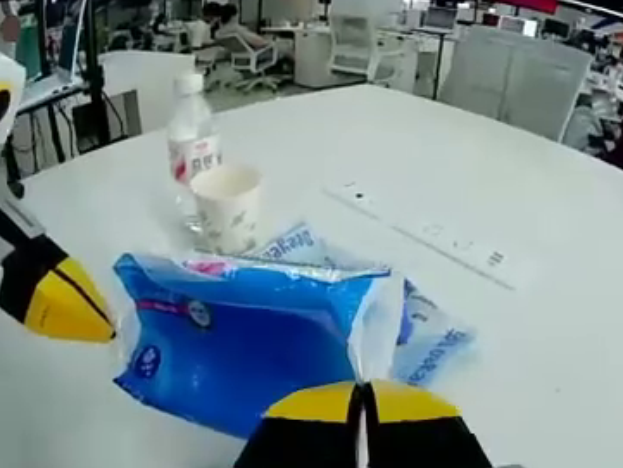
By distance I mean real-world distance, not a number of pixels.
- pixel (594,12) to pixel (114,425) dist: 682.2 cm.
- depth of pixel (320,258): 37.1 cm.
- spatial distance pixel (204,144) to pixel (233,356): 28.3 cm.
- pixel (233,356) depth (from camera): 14.6 cm.
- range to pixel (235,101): 365.8 cm.
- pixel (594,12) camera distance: 369.0 cm.
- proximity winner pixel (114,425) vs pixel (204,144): Pixel (114,425).
